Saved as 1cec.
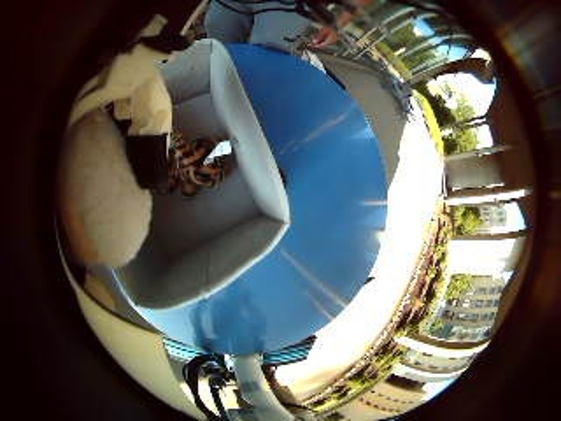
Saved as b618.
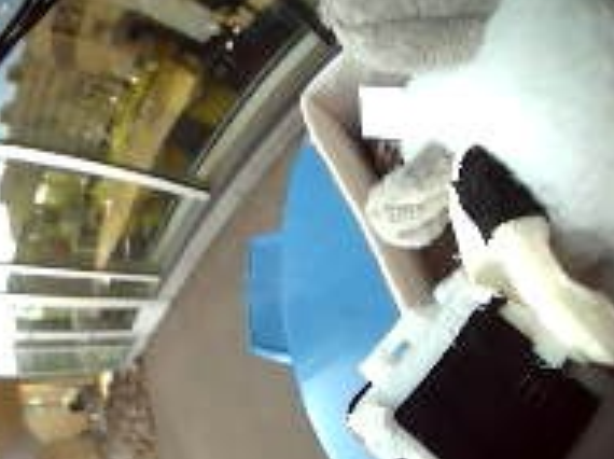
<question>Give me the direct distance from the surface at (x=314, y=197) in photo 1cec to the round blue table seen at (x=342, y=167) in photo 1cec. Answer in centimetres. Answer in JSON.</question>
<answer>{"answer_cm": 14.6}</answer>
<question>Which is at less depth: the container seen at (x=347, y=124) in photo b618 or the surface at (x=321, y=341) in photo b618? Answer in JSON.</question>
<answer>{"answer": "container seen at (x=347, y=124) in photo b618"}</answer>
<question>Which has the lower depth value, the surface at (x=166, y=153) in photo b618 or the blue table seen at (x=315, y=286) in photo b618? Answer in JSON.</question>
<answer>{"answer": "blue table seen at (x=315, y=286) in photo b618"}</answer>
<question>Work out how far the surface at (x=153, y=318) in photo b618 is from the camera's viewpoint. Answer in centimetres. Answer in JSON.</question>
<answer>{"answer_cm": 249.3}</answer>
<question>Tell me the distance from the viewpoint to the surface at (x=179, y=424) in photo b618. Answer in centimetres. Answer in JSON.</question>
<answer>{"answer_cm": 203.9}</answer>
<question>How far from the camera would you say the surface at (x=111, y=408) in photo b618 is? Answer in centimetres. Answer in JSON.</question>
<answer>{"answer_cm": 356.1}</answer>
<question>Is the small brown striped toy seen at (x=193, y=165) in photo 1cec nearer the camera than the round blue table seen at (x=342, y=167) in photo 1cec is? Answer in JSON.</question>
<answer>{"answer": true}</answer>
